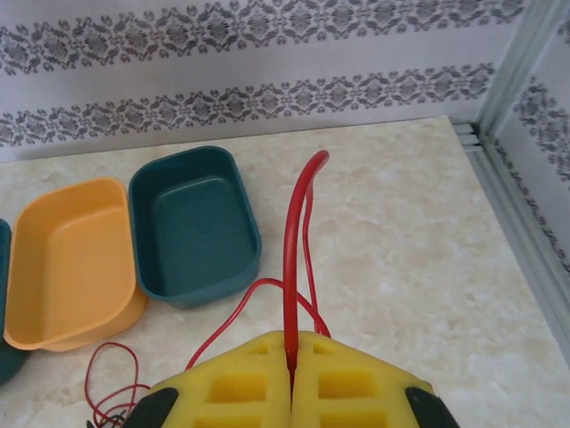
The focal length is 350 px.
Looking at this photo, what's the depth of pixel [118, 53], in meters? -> ~0.520 metres
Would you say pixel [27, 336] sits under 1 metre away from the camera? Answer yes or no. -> Yes
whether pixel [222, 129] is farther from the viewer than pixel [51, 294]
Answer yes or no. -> Yes
